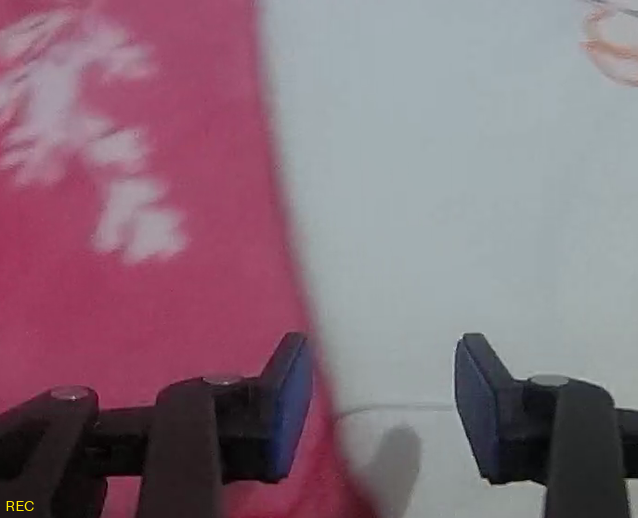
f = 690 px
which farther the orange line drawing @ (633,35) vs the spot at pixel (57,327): the orange line drawing @ (633,35)
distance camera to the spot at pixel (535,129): 31.8 centimeters
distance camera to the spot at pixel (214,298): 21.8 centimeters
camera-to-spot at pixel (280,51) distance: 30.7 centimeters
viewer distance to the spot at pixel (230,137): 26.5 centimeters
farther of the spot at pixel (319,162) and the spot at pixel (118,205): the spot at pixel (319,162)
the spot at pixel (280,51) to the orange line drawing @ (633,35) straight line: 27.1 centimeters
